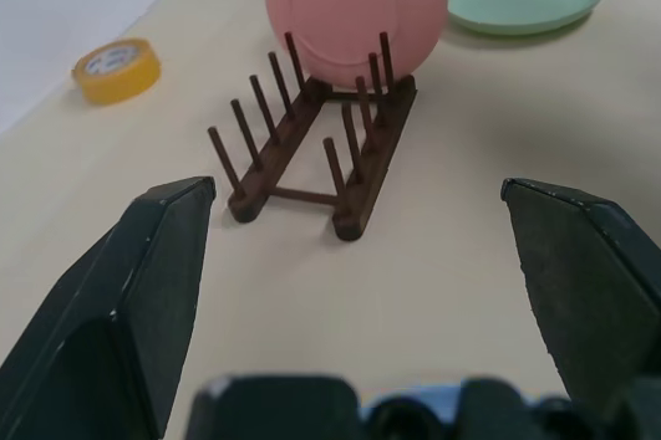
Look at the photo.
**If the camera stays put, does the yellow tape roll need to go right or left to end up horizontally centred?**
right

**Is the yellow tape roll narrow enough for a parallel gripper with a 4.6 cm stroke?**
nope

